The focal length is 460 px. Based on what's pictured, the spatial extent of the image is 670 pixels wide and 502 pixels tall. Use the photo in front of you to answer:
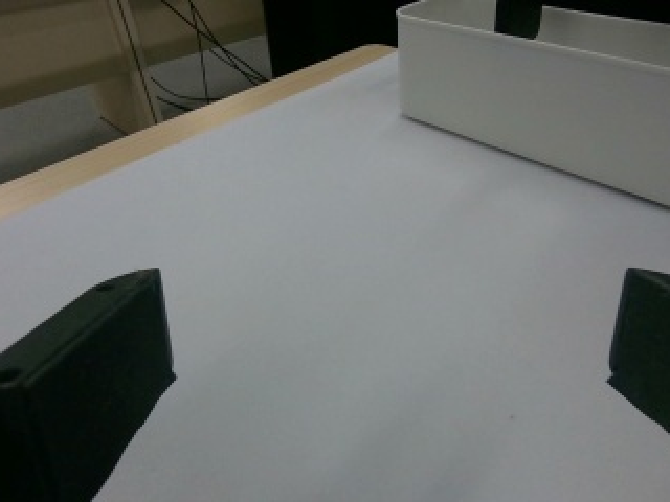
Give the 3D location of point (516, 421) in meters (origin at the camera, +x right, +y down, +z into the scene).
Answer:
(0.084, 0.079, 0.205)

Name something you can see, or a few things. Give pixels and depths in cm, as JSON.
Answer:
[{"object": "white bin", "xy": [589, 99], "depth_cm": 31.3}]

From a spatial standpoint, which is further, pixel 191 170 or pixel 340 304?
pixel 191 170

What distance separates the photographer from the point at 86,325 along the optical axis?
0.221 ft

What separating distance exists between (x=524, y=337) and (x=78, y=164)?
417 mm

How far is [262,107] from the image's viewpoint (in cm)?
51.3

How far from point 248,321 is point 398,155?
0.691 feet

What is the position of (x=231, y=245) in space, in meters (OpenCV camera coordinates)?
(-0.069, -0.004, 0.308)

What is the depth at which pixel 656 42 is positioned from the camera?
34.4cm

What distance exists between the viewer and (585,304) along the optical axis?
25.7 cm

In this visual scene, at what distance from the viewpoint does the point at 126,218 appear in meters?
0.335

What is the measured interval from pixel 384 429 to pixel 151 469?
10.1cm

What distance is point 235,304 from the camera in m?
0.267

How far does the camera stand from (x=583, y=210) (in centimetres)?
32.6

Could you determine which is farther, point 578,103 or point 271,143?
point 271,143

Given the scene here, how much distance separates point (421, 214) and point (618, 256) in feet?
0.433

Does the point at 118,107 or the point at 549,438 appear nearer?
the point at 549,438

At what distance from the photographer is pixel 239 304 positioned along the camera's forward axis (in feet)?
0.877
